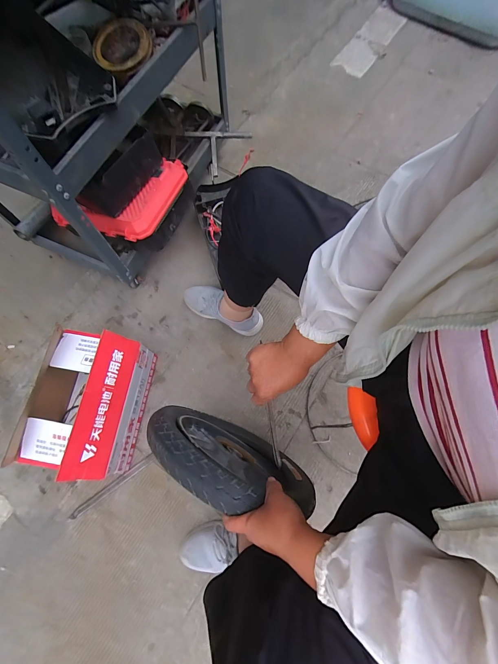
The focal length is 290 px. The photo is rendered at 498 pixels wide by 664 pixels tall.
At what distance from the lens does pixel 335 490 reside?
2.414ft

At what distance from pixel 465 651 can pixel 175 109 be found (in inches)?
50.80

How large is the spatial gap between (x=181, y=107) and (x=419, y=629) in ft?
4.167

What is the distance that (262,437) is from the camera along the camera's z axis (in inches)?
30.32

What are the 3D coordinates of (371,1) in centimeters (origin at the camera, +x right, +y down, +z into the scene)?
(61.4, -166.5, 147.9)

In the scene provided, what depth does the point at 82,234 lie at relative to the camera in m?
0.647

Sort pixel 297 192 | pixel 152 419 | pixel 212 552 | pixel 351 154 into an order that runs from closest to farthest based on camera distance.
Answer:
pixel 297 192
pixel 152 419
pixel 212 552
pixel 351 154

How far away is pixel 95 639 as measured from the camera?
0.661 m

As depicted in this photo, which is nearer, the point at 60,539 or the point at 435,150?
the point at 435,150

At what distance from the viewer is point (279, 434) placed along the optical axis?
777 millimetres

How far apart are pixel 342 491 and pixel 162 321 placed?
2.217 feet

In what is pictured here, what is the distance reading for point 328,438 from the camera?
768 millimetres

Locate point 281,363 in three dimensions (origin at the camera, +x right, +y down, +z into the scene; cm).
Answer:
(4.9, 4.7, 43.6)

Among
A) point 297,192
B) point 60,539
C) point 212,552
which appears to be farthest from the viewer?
point 60,539

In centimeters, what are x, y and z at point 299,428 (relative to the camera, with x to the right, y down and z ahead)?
(13.5, 25.6, 78.1)

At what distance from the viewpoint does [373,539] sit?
300 mm

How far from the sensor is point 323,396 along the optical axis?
80.5cm

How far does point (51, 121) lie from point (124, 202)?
0.234m

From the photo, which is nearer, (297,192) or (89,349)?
(297,192)

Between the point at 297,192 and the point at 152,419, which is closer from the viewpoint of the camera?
the point at 297,192

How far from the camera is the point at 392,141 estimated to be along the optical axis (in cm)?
112.6

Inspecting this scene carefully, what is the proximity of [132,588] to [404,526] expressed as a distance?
701 mm

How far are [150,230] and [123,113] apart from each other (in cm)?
23.2
